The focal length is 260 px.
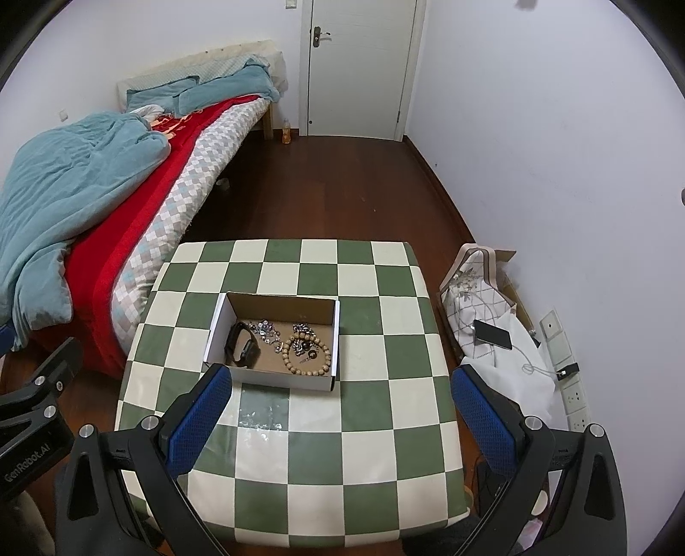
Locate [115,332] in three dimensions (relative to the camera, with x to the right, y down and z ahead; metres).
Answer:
(-0.497, 0.093, 0.421)

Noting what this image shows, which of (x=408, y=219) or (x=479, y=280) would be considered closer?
(x=479, y=280)

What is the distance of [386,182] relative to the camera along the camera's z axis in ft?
5.38

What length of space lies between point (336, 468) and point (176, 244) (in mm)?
654

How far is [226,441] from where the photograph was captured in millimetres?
316

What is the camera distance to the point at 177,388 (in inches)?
13.90

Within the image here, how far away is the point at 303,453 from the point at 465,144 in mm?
1541

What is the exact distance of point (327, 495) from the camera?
28.4 cm

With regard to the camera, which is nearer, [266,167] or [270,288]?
[270,288]

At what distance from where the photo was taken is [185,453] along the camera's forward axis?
6.3 cm

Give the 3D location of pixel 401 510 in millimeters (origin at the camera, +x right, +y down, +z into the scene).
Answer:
(86, 312, 270)

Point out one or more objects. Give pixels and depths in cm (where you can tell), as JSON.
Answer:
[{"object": "open cardboard box", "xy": [274, 308], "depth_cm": 41.8}, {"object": "checkered table", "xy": [364, 449], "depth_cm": 32.9}, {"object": "black watch", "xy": [242, 349], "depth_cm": 40.8}, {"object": "wooden bead bracelet", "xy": [306, 357]}, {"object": "bed", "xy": [86, 193]}]

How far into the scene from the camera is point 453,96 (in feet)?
3.88

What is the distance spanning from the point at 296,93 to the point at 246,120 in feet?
3.10

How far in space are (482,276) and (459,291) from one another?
134 mm

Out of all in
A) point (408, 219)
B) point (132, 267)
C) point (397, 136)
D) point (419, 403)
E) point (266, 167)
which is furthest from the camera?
point (397, 136)

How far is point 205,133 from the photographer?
3.083 ft

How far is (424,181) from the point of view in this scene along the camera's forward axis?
5.657ft
